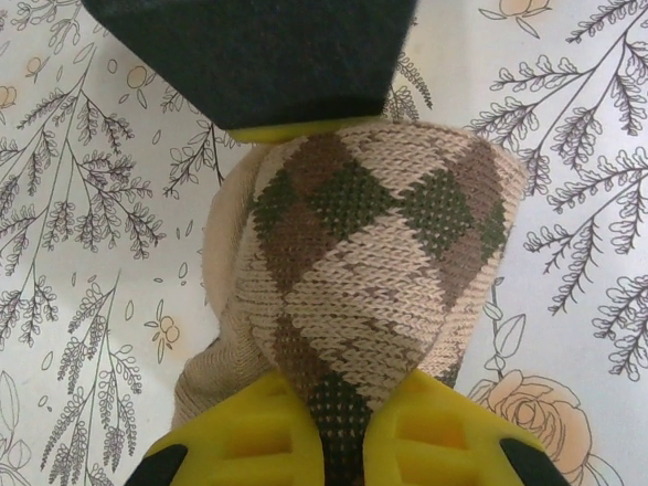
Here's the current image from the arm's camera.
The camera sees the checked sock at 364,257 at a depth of 7.1 cm.
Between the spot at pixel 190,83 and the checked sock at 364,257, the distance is 4.8 cm.
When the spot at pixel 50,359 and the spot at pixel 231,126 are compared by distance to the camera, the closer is the spot at pixel 231,126.
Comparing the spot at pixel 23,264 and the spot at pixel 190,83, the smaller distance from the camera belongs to the spot at pixel 190,83.
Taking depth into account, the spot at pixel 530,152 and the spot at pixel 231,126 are 7.9 cm apart.
